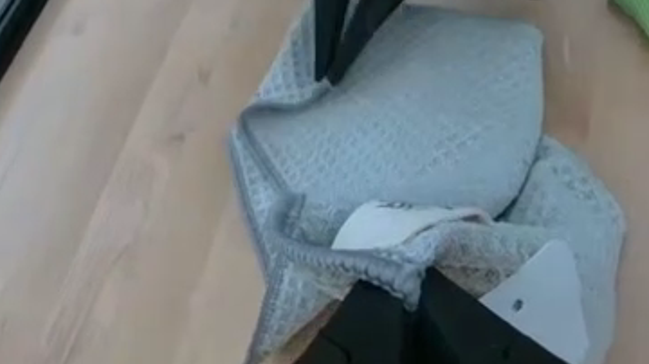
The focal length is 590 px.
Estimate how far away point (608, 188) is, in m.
0.262
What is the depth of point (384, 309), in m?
0.084
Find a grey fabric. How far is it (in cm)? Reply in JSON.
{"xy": [419, 136], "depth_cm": 29.0}
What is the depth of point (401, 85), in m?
0.309
